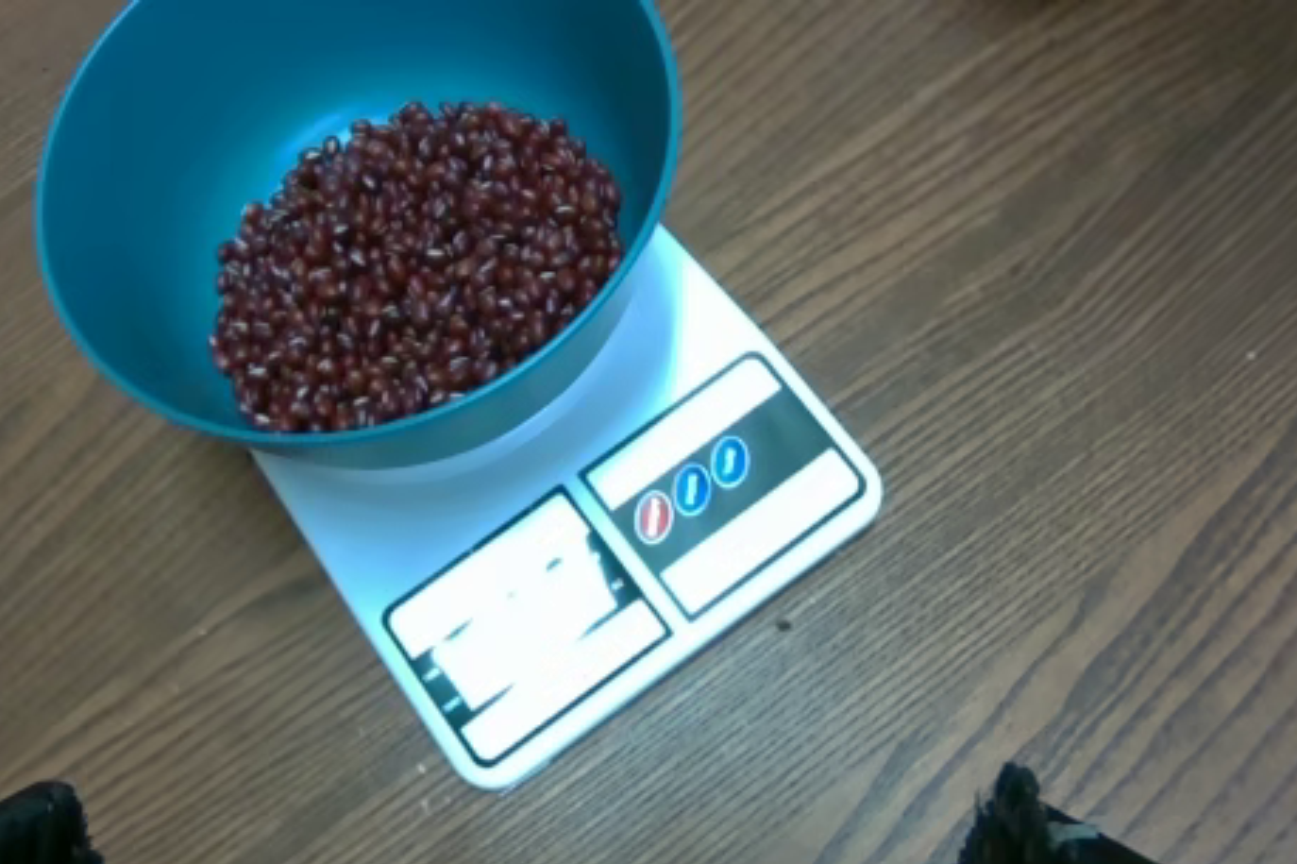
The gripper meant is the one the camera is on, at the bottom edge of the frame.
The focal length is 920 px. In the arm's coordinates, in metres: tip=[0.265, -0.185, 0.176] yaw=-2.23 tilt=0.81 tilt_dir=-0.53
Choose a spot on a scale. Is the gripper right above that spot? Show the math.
Scale: pixel (726, 485)
Spot straight below the gripper: (623, 845)
Gap right in the picture ≈ 0.034 m
Gap up in the picture ≈ 0.102 m
Picture right, in the arm's axes = (cos(yaw), sin(yaw)) = (cos(-2.23), sin(-2.23)) = (-0.612, -0.790)
Picture up, in the arm's axes = (-sin(yaw), cos(yaw)) = (0.790, -0.612)
Move = gap right · picture right + gap up · picture up = 0.034 · (-0.612, -0.790) + 0.102 · (0.790, -0.612) = (0.060, -0.089) m
Goal = tip + move = (0.265, -0.185) + (0.060, -0.089) = (0.325, -0.274) m
Length of the move = √(0.060² + (-0.089)²) = 0.107 m
Lined up (within 0.02 m)? 0.107 ≥ 0.02, so no
